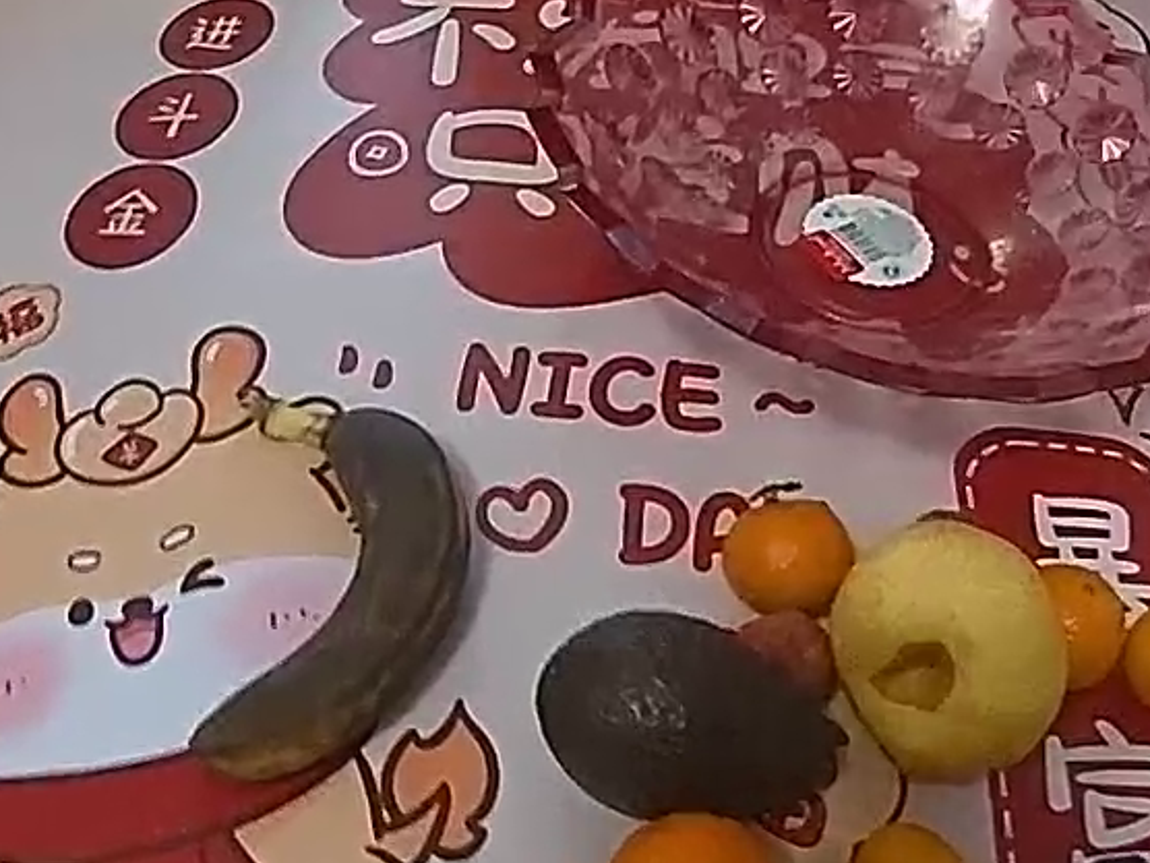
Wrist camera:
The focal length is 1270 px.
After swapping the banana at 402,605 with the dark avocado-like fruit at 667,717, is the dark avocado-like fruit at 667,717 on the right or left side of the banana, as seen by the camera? Left
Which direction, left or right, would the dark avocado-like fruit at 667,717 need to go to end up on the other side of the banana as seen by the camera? Left
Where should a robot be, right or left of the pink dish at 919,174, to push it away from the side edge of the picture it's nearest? Right
